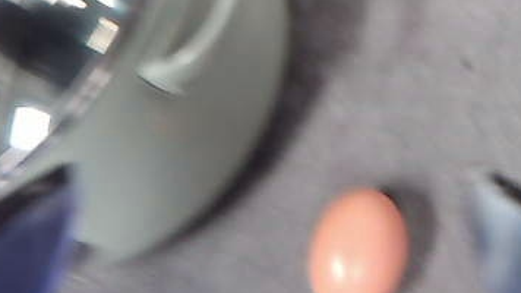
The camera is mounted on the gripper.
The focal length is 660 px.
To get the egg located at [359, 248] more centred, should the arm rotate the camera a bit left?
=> No.
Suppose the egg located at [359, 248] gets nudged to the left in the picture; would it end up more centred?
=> Yes.
